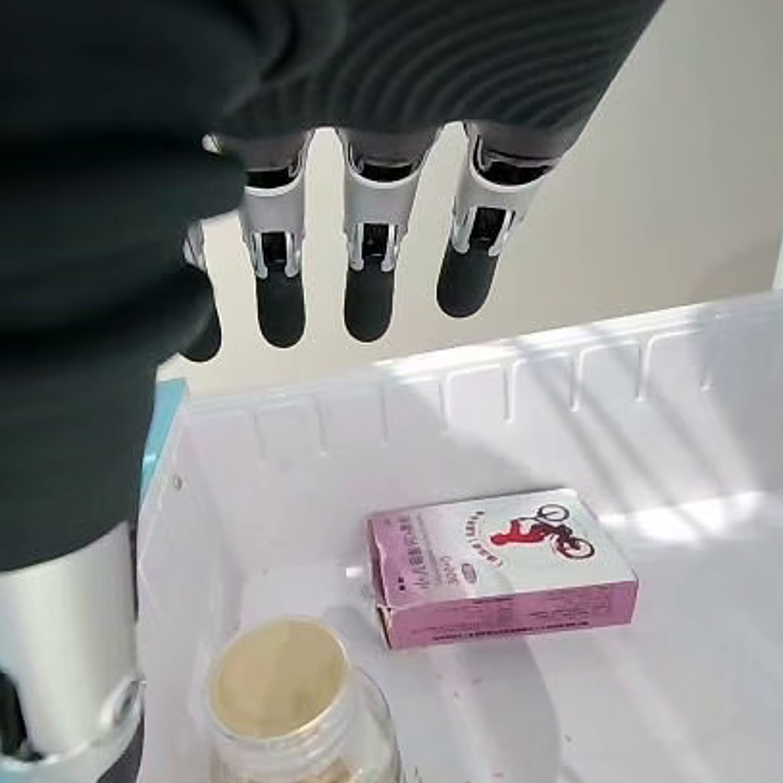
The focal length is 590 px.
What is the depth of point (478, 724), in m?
0.24
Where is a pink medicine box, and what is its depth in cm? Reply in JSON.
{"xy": [501, 568], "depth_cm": 26.9}
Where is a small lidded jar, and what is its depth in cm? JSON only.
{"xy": [306, 766], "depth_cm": 14.7}
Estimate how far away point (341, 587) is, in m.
0.31
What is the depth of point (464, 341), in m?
0.58
